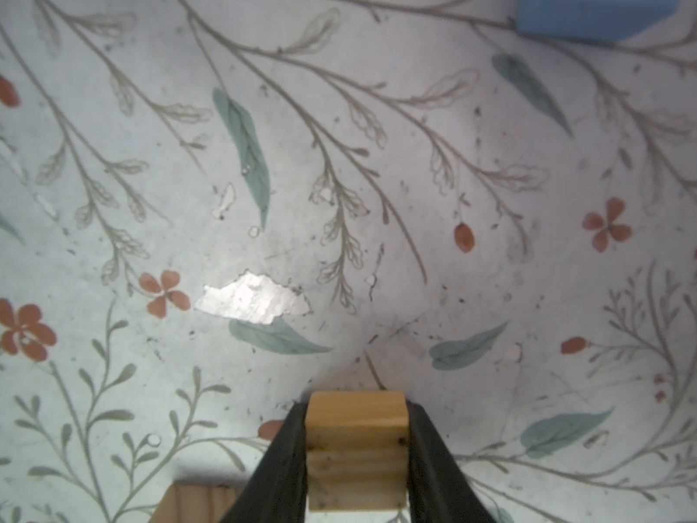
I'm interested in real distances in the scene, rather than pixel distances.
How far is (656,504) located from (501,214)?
12.0cm

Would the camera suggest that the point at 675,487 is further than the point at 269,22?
Yes

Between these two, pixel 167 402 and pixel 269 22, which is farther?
pixel 167 402

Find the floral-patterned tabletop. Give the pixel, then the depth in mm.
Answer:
(350,180), 82 mm

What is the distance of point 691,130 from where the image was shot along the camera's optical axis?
76mm

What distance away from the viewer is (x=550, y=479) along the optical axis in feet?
0.337

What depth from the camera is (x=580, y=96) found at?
0.247 ft

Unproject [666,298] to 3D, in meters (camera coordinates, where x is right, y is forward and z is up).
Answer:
(0.099, 0.087, -0.011)

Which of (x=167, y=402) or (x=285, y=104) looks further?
(x=167, y=402)

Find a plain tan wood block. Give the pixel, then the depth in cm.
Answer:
(356,456), 8.4 cm

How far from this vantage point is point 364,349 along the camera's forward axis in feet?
0.306

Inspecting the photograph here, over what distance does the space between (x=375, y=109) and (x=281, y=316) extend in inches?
2.46

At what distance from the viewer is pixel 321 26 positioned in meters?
0.073

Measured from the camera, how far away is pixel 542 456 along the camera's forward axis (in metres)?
0.101

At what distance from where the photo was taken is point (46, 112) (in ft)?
0.262

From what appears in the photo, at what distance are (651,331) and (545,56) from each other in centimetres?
8.6

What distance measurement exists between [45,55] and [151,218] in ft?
0.147

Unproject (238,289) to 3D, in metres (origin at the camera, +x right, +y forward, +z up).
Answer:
(-0.033, 0.090, -0.008)

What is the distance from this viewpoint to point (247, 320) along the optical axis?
92 mm
